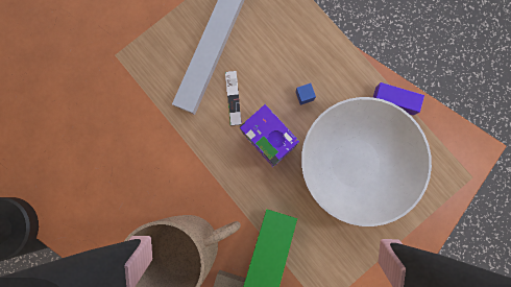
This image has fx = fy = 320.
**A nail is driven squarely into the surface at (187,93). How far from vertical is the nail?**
About 0 deg

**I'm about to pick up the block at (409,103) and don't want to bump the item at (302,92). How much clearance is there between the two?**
About 0.09 m

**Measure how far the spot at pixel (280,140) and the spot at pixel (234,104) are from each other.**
About 0.11 m

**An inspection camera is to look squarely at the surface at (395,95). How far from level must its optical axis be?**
About 90 deg

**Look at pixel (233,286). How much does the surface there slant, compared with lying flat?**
About 0 deg

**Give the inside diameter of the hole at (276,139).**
About 0.02 m

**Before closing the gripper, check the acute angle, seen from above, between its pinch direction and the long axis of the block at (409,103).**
About 16 deg

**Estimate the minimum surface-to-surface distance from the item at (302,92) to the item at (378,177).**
About 0.04 m

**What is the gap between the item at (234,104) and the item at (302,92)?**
About 0.09 m

